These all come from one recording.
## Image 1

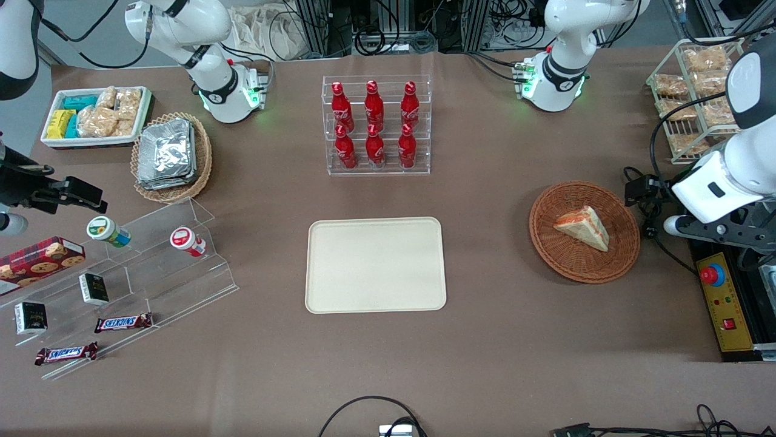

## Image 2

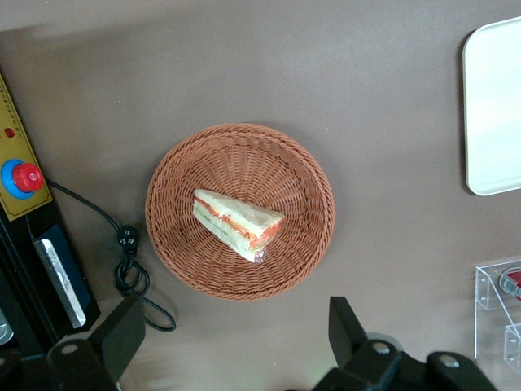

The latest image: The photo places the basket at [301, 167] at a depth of 484 mm.
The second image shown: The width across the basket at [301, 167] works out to 293 mm.
